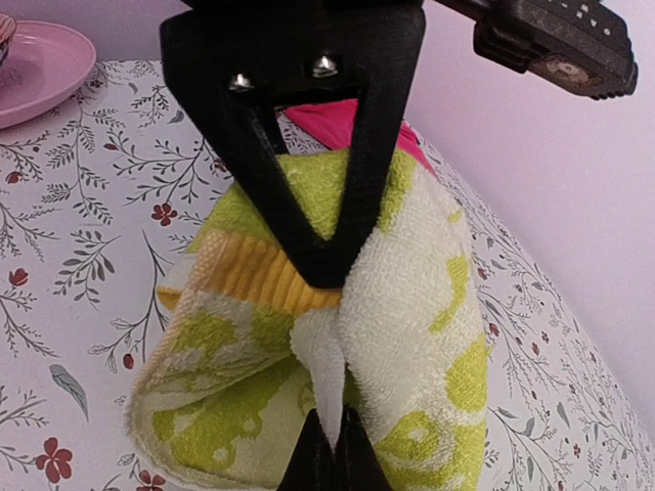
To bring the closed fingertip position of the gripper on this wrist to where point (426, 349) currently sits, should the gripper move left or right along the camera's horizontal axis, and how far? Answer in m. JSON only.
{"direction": "right", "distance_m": 0.024}

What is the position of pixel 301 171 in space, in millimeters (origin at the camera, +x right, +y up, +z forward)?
(-8, 20, 95)

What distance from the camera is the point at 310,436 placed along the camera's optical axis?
7.5 centimetres

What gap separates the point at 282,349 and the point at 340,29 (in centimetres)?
9.8

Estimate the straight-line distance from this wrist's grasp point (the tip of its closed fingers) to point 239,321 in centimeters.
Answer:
4.1

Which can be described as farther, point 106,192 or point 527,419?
point 527,419

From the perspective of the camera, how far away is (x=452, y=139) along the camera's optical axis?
0.544m

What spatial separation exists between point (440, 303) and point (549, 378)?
0.327m

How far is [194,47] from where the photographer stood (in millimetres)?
74

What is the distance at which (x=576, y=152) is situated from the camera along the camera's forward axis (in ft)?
1.345

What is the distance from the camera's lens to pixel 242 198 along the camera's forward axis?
0.098 metres

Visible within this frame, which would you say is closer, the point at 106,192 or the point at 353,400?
the point at 353,400

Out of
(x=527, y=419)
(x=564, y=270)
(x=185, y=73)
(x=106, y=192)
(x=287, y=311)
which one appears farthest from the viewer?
(x=564, y=270)

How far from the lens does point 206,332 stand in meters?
0.100

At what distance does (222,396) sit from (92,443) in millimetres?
69

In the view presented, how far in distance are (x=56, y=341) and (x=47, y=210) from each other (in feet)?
0.289

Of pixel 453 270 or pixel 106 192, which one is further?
pixel 106 192

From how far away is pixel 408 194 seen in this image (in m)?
0.093

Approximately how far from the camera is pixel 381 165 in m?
0.087

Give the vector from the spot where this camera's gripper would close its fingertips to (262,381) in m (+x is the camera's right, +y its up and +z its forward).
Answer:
(-0.030, -0.007, 0.047)

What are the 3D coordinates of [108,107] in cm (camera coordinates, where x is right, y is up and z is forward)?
(-19.4, 11.9, 24.9)

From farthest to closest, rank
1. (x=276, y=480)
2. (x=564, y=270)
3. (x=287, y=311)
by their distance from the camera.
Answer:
(x=564, y=270), (x=276, y=480), (x=287, y=311)

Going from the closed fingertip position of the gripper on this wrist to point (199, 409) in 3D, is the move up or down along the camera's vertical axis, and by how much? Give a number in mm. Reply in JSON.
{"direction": "down", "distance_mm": 20}

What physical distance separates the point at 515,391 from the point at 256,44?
326 millimetres

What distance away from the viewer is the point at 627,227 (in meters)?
0.377

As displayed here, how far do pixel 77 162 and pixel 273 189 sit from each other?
0.204 meters

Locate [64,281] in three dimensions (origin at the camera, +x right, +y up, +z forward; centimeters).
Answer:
(-14.4, -2.1, 15.2)
